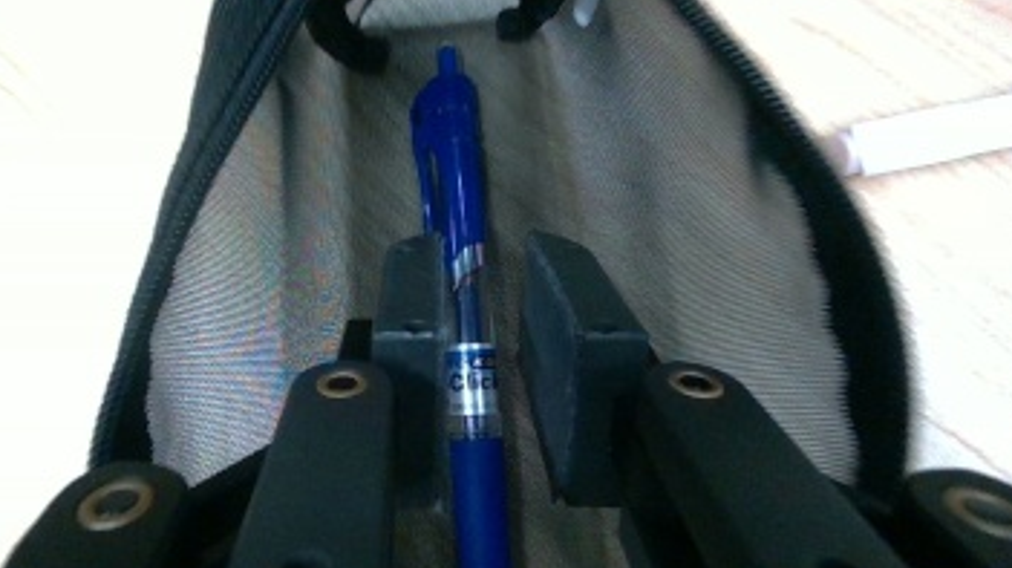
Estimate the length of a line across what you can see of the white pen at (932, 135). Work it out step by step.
Real size ≈ 1.3 cm
Edges: (926, 107), (938, 164)
Apparent size = √((938 − 926)² + (164 − 107)²) = 58 px
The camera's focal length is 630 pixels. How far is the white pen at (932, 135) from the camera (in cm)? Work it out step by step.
Depth = focal length × real size / apparent size = 630 × 1.3 / 58 = 14.1 cm
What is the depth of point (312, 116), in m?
0.160
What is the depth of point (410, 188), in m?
0.158
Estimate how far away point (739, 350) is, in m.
0.144
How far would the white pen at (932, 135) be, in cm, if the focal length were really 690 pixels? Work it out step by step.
Depth = focal length × real size / apparent size = 690 × 1.3 / 58 = 15.5 cm
